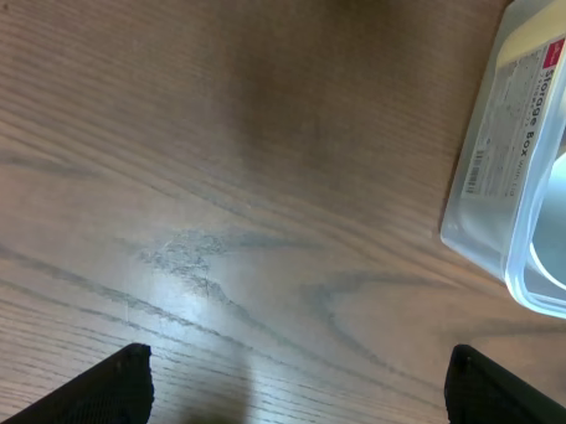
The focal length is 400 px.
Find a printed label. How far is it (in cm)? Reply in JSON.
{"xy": [507, 140], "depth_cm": 20.3}
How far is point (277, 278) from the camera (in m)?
0.268
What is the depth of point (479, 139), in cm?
24.1
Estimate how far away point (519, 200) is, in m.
0.178
